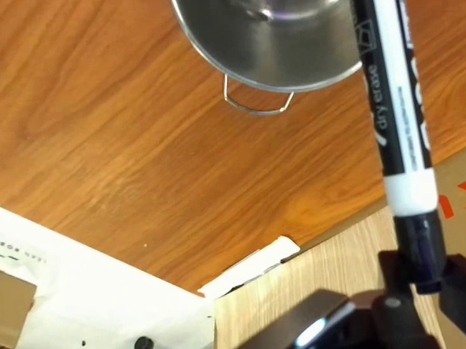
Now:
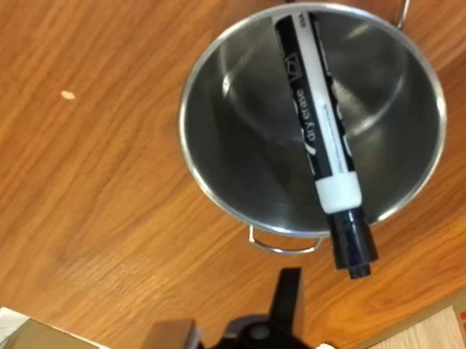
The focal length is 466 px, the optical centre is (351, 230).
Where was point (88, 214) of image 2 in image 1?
[52, 84]
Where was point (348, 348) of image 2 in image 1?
[304, 242]
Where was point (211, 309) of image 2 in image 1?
[174, 197]
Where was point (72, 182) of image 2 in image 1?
[37, 47]
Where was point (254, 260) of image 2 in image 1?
[218, 143]
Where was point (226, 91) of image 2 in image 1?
out of view
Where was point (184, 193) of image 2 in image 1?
[151, 66]
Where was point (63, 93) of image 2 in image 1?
out of view
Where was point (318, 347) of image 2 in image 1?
[276, 240]
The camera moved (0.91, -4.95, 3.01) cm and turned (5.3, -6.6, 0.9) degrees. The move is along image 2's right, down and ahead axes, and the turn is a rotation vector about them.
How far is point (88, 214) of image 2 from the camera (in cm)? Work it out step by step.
Match in image 1: (52, 84)
Lens distortion: small
Corrected for the turn = (52, 84) rotated by (-5.3, 6.6, -0.9) degrees = (127, 142)
Parallax in y = 142 - 214 = -72 px
Pixels from centre = 142 - 230 = -88 px
Depth = (focal length * move down - pixels from centre * move ahead) / parallax = (466 * (-4.95) - (-88) * 3.01) / (-72) = (-2306.7 - (-264.88)) / (-72) = -2041.82 / (-72) = 28.4 cm
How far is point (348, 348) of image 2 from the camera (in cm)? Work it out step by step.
Match in image 1: (304, 242)
Lens distortion: small
Corrected for the turn = (304, 242) rotated by (-5.3, 6.6, -0.9) degrees = (358, 286)
Parallax in y = 286 - 348 = -62 px
Pixels from centre = 286 - 230 = 56 px
Depth = (focal length * move down - pixels from centre * move ahead) / parallax = (466 * (-4.95) - 56 * 3.01) / (-62) = (-2306.7 - 168.56) / (-62) = -2475.26 / (-62) = 39.9 cm
